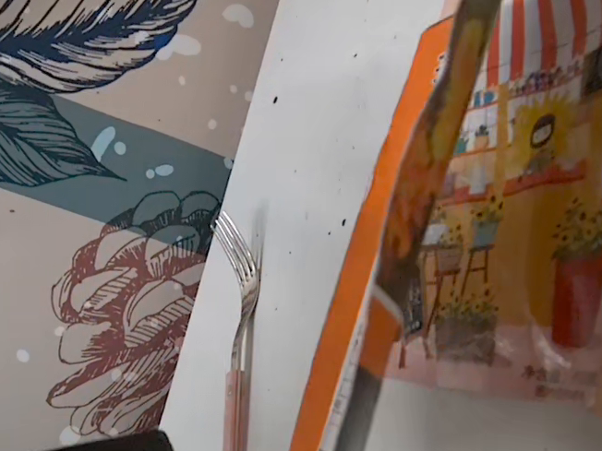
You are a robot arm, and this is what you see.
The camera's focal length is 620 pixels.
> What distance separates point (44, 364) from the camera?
approximately 54.1 cm
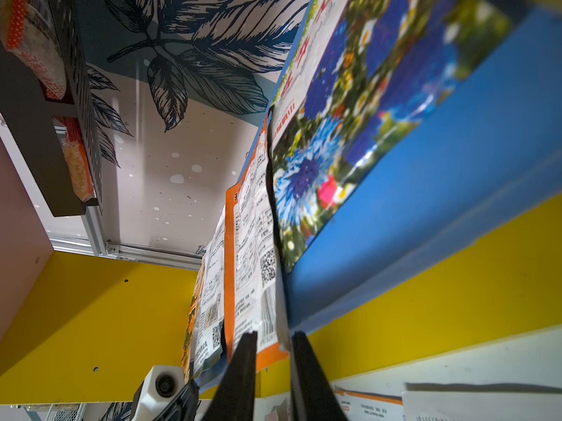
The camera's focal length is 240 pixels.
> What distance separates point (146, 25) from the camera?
approximately 31.8 cm
